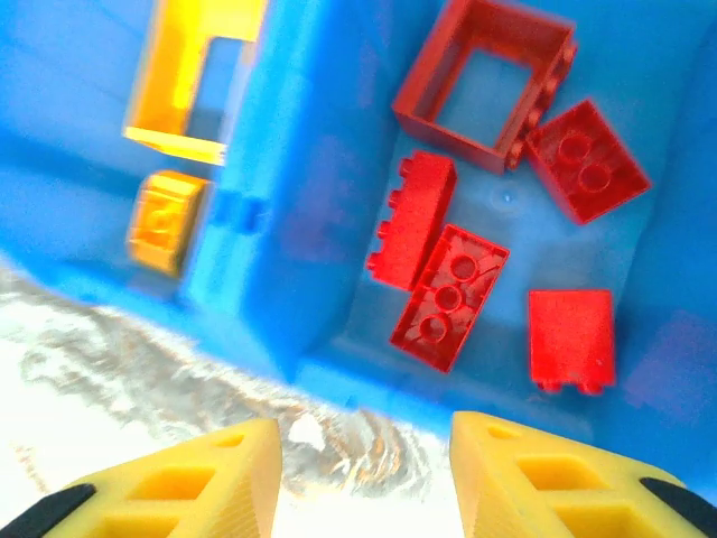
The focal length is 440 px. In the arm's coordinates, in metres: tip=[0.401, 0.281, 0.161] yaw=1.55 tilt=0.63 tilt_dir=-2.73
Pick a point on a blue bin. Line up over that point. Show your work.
Blue bin: pixel (277, 296)
Spot straight below the gripper: (437, 374)
Gap right in the picture ≈ -0.047 m
Gap up in the picture ≈ 0.034 m
Picture right, in the arm's axes = (cos(yaw), sin(yaw)) = (cos(1.55), sin(1.55)) = (0.021, 1.000)
Picture up, in the arm's axes = (-sin(yaw), cos(yaw)) = (-1.000, 0.021)
Move = gap right × picture right + gap up × picture up = -0.047 × (0.021, 1.000) + 0.034 × (-1.000, 0.021) = (-0.035, -0.046) m
New position = tip + move = (0.401, 0.281) + (-0.035, -0.046) = (0.366, 0.235) m
Distance to move = √((-0.035)² + (-0.046)²) = 0.058 m
Lined up already (within 0.02 m)? 0.058 ≥ 0.02, so no
